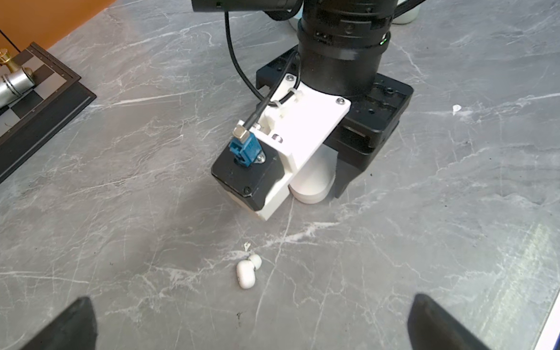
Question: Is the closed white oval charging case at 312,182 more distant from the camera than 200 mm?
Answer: yes

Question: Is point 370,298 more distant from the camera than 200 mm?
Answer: yes

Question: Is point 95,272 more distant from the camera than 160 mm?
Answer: yes

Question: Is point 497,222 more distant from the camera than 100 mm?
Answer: yes

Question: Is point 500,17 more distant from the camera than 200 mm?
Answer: yes

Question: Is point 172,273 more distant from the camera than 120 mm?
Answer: yes

